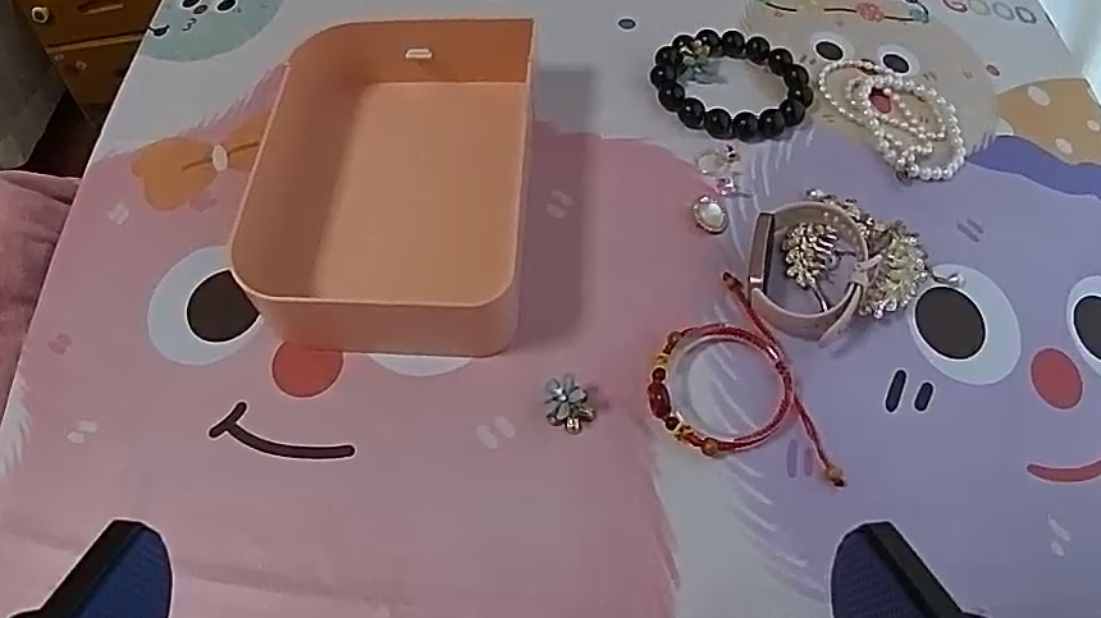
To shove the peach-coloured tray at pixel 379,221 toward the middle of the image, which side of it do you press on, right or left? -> left
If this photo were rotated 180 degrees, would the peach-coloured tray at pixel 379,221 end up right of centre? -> yes
